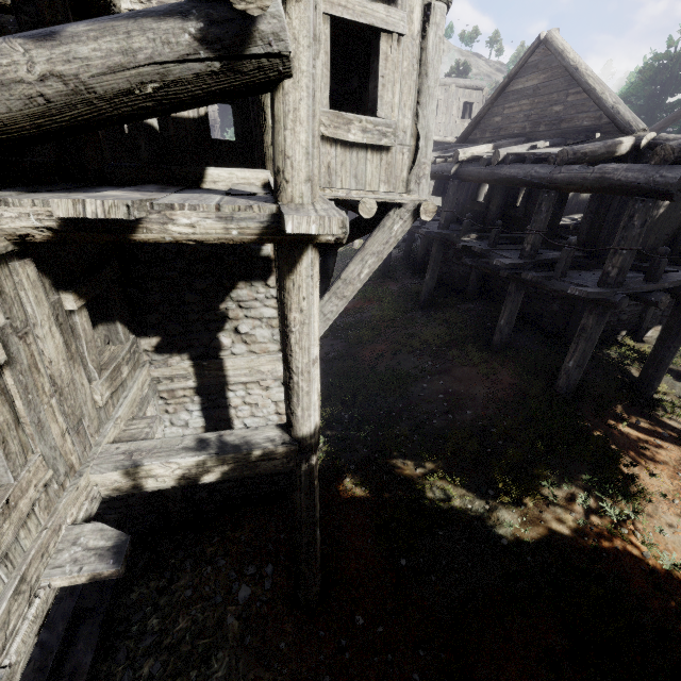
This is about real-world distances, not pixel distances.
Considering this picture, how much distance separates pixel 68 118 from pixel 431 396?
8523 millimetres

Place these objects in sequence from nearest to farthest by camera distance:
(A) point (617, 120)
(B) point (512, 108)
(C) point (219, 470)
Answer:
1. (C) point (219, 470)
2. (A) point (617, 120)
3. (B) point (512, 108)

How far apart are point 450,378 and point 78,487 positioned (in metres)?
8.30

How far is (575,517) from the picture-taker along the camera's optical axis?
6.10 m

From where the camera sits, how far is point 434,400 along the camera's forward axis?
8914 millimetres

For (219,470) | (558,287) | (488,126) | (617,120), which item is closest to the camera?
(219,470)

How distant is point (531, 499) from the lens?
248 inches

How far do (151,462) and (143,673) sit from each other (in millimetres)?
4231

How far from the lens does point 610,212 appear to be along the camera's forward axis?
358 inches

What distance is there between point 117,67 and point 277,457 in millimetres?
3824

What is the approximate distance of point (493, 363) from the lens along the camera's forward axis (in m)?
9.68

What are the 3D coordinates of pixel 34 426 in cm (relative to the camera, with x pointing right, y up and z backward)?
(-262, -73, -292)

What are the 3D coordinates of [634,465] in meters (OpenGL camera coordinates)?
(5.63, -2.39, -6.51)

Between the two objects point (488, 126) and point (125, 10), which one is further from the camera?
point (488, 126)

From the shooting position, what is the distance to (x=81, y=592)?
235 inches

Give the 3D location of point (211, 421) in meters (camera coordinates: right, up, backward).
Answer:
(-2.41, -1.52, -6.36)

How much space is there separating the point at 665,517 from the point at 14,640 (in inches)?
364

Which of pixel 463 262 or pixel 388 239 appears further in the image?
pixel 463 262

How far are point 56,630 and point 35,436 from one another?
492 centimetres

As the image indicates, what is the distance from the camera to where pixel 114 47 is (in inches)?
88.0

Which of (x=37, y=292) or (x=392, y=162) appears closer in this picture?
(x=37, y=292)

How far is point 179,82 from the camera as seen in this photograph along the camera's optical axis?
2.42m

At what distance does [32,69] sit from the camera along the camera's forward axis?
2.18 m
